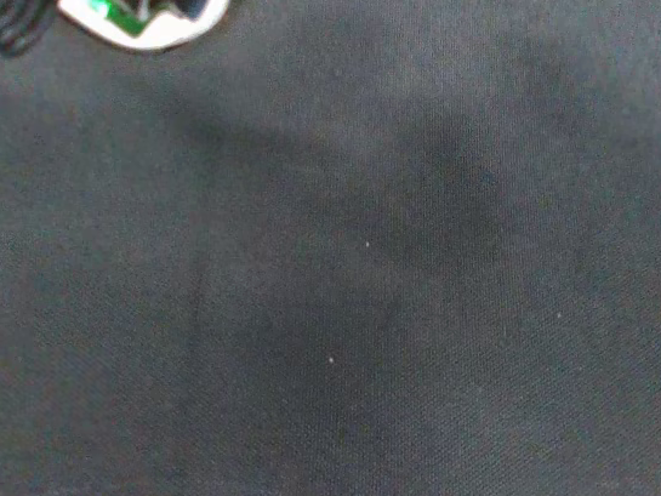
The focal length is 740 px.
I want to know how far pixel (404, 24) is from the camera. Round it. Spell it out. twenty centimetres
distance camera pixel (573, 103)
Round it. Spell it out. twenty centimetres
how about pixel (33, 117), is it farther than 42 centimetres from the camera no
In this picture, how far from the camera is pixel (298, 358)? Round it. Spell it out. sixteen centimetres
How far does pixel (564, 272) lie from the point of view of this shot? Round it. Spell it out. eighteen centimetres
Where along the depth axis is pixel (436, 203), counting from the camera? Round it. Spell it out. eighteen centimetres
Depth reading at pixel (564, 461)? Round it. Spell it out. seventeen centimetres
need distance pixel (436, 203) to pixel (298, 358)
Round it. Spell it out. five centimetres
